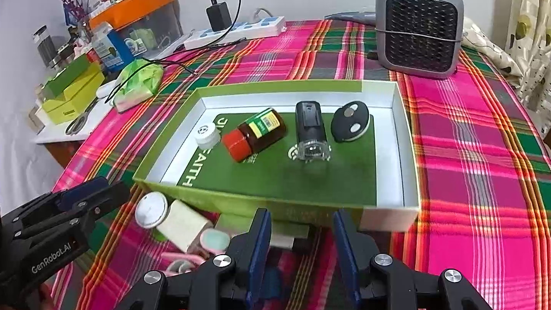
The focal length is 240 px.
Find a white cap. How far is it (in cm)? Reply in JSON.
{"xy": [206, 134], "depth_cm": 23.0}
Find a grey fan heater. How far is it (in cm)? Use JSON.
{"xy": [420, 26], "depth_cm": 23.0}
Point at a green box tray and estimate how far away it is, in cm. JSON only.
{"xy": [401, 145], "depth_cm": 19.7}
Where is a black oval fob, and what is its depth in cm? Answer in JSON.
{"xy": [351, 127], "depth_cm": 21.2}
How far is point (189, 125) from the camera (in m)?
0.27
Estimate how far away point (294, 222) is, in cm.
16.6
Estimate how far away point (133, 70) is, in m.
0.37
